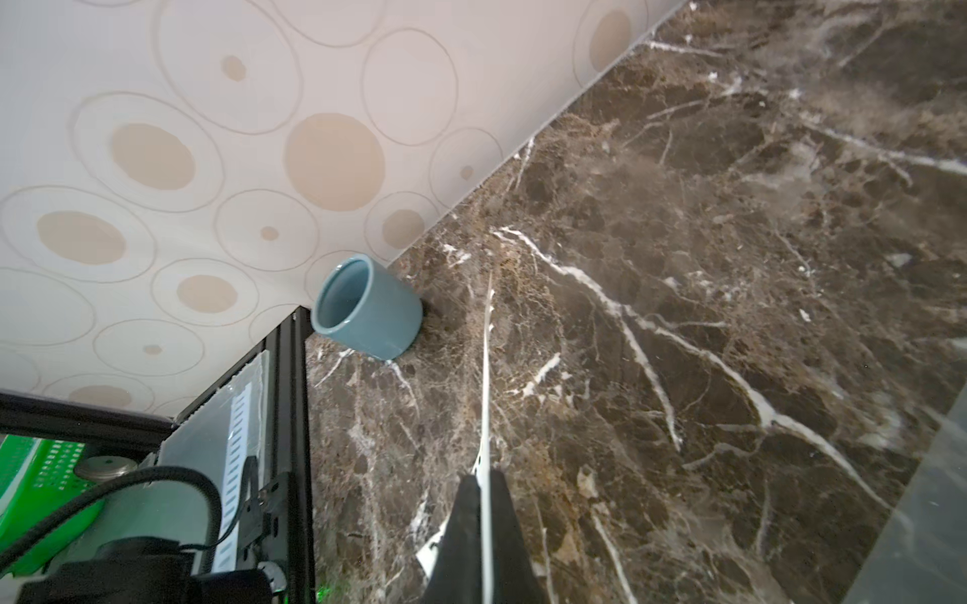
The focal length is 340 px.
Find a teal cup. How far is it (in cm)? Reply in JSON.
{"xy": [367, 311], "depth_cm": 28.1}
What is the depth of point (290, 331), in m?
0.458
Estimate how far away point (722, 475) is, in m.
0.176
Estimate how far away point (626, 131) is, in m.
0.313
